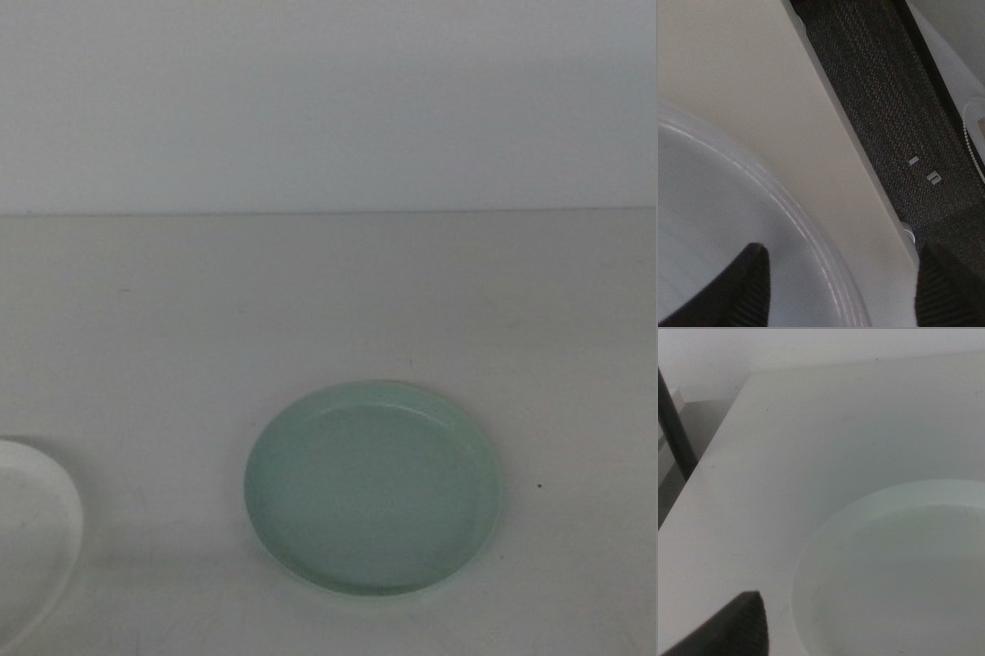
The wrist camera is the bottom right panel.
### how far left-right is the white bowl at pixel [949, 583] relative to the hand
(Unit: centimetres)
3.7 cm to the right

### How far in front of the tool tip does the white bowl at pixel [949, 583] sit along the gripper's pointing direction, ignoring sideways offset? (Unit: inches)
5.6 in

